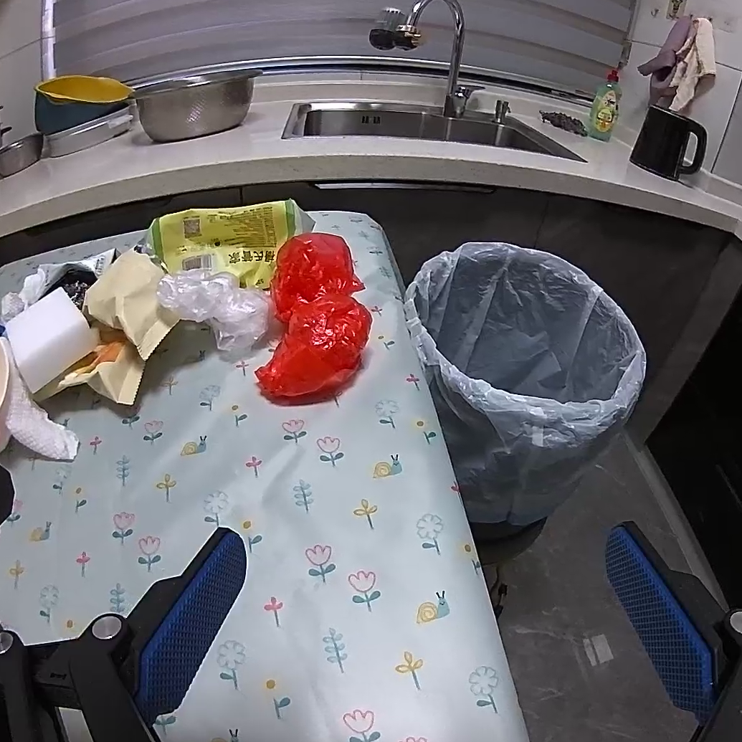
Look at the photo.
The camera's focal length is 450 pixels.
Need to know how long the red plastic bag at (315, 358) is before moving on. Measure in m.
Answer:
0.086 m.
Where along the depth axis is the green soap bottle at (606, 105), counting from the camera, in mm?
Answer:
924 mm.
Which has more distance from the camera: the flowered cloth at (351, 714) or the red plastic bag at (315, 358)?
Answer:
The red plastic bag.
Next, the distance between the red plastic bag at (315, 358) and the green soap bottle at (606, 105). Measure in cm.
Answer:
114.6 cm.
